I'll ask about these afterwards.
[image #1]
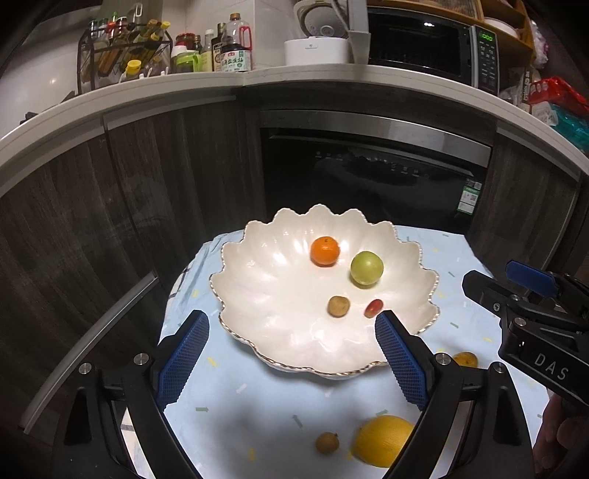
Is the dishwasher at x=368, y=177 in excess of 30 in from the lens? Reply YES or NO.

NO

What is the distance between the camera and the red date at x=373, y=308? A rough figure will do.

approx. 11 in

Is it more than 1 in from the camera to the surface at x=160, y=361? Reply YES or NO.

YES

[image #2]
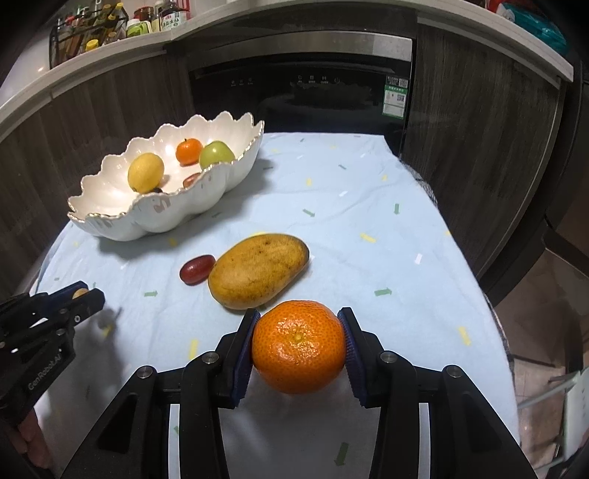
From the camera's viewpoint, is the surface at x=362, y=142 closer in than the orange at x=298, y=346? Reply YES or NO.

NO

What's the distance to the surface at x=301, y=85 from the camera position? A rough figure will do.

approx. 16 in

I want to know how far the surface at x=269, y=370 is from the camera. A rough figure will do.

approx. 3 in

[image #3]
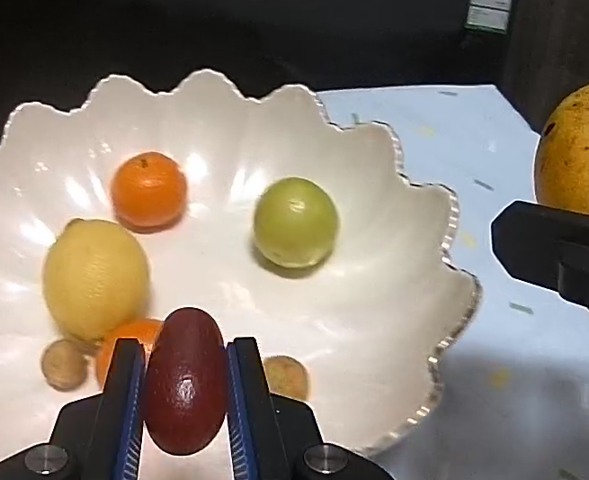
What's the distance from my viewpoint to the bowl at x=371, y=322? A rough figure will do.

approx. 11 in

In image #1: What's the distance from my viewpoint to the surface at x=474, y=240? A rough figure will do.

approx. 17 in

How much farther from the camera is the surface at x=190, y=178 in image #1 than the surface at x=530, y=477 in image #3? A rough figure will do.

9 in

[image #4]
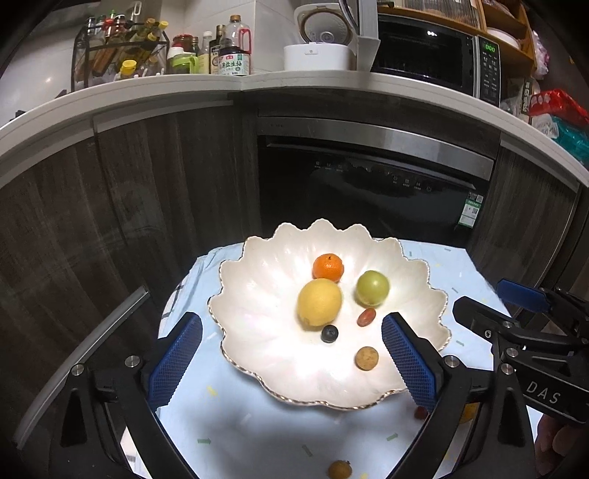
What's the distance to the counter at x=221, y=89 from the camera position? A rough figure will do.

approx. 16 in

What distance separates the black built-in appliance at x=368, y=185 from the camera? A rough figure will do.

approx. 19 in

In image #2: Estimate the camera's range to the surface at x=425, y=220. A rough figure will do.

approx. 8 in

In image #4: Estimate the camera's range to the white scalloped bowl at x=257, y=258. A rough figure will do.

approx. 12 in

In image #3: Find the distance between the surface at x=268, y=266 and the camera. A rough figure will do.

approx. 12 in

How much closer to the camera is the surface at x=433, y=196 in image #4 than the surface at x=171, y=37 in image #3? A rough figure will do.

4 in

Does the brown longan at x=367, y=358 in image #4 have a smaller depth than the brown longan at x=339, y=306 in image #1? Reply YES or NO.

YES

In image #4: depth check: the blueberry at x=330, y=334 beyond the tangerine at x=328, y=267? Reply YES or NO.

NO

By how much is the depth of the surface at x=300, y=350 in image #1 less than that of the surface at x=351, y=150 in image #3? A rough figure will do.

3 in

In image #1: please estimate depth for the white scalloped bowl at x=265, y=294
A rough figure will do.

approx. 12 in

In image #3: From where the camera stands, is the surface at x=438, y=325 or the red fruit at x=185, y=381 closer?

the red fruit at x=185, y=381

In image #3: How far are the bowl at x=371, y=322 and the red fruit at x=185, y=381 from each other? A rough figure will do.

approx. 7 in

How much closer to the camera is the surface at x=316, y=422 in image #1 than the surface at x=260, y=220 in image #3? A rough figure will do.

4 in

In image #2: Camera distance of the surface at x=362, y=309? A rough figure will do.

approx. 6 in

